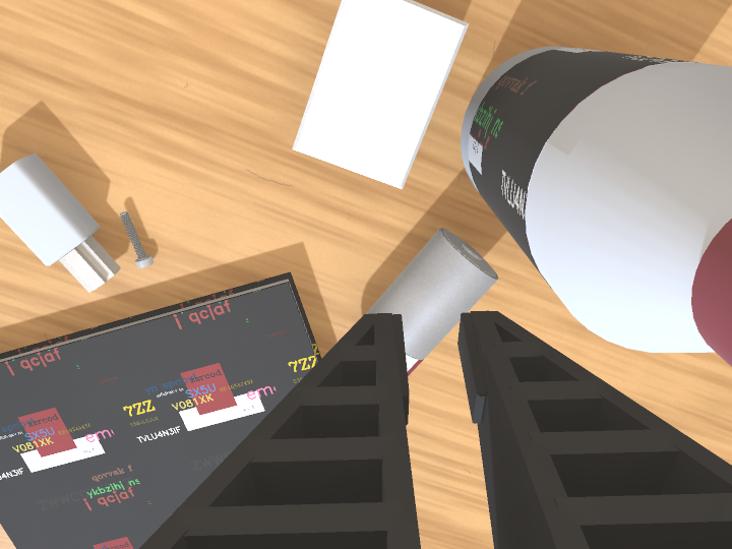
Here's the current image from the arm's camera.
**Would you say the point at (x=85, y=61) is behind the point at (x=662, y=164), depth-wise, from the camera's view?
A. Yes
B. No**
A.

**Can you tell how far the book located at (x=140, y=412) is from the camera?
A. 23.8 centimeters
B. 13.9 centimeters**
A.

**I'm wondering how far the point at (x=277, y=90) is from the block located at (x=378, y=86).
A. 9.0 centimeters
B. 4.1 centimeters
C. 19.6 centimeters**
B.

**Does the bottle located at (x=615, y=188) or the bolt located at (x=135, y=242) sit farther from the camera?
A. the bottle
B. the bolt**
B.

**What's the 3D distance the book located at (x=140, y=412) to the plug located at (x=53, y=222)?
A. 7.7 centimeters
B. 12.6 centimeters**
A.

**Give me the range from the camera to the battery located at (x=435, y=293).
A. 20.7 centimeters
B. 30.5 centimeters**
A.

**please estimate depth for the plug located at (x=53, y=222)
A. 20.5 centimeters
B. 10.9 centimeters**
A.

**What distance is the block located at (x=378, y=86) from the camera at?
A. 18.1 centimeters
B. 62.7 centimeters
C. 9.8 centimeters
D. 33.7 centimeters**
A.

